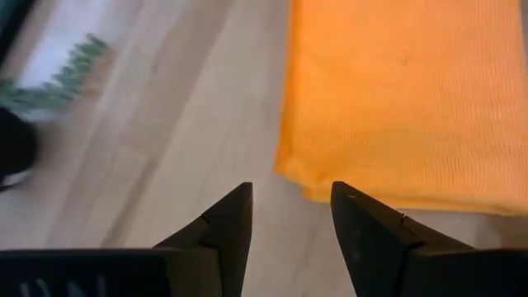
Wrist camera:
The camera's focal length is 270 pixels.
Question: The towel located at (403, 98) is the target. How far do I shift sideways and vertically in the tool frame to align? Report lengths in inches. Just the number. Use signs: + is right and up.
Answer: (+3.5, +1.0)

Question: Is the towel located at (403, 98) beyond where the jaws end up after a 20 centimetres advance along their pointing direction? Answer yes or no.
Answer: No

